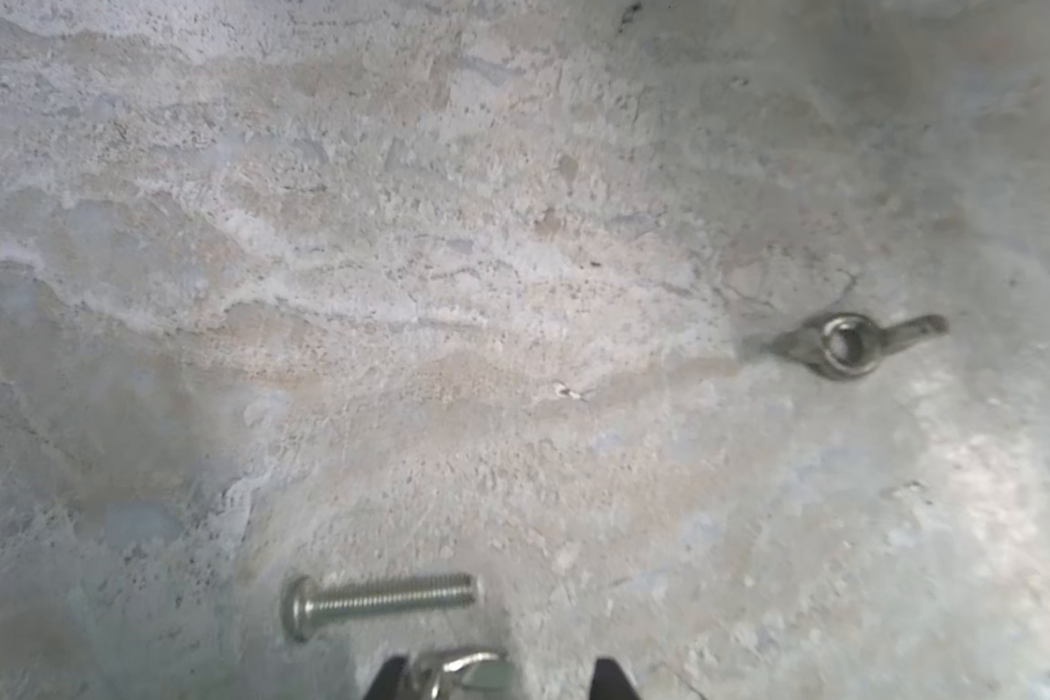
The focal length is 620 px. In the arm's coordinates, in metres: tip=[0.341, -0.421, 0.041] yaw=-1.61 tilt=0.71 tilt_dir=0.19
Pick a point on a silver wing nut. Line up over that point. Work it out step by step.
Silver wing nut: at (468, 663)
Spot straight below the gripper: (533, 625)
Offset right in the image ≈ -0.014 m
Offset up in the image ≈ -0.008 m
Image right, in the arm's axes = (cos(yaw), sin(yaw)) = (cos(-1.61), sin(-1.61)) = (-0.039, -0.999)
Image up, in the arm's axes = (-sin(yaw), cos(yaw)) = (0.999, -0.039)
Move = offset right · image right + offset up · image up = -0.014 · (-0.039, -0.999) + (-0.008) · (0.999, -0.039) = (-0.007, 0.014) m
New position = tip + move = (0.341, -0.421) + (-0.007, 0.014) = (0.334, -0.407) m
Length of the move = √((-0.007)² + 0.014²) = 0.016 m
Lined up already (within 0.02 m)? 0.016 < 0.02, so yes
